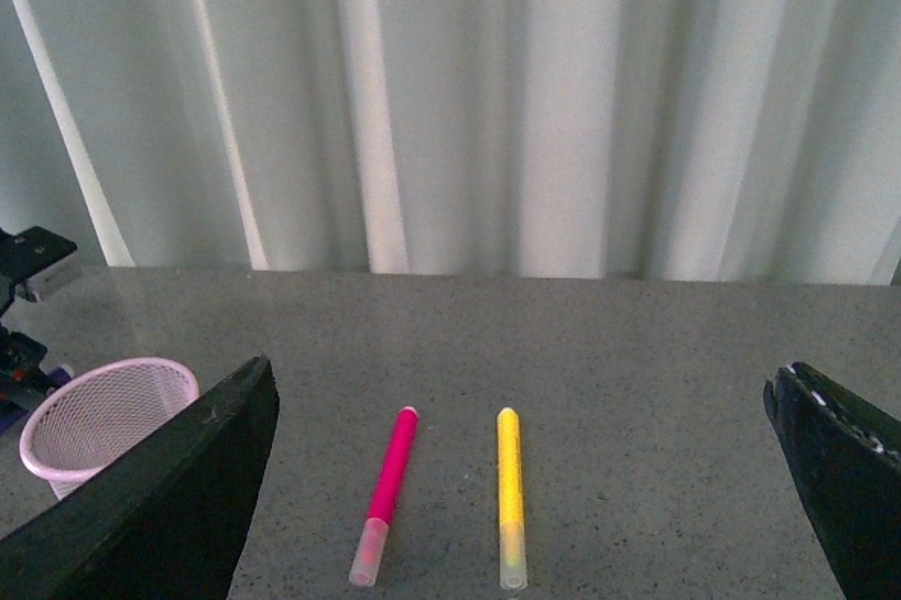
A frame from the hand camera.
For the jaws to point directly at the cup, the camera frame direction is down.
Laterally, the cup lies away from the gripper tips by 8.5 inches to the left.
The forward distance from the fingertips along the gripper's pointing direction to the cup is 6.7 inches.
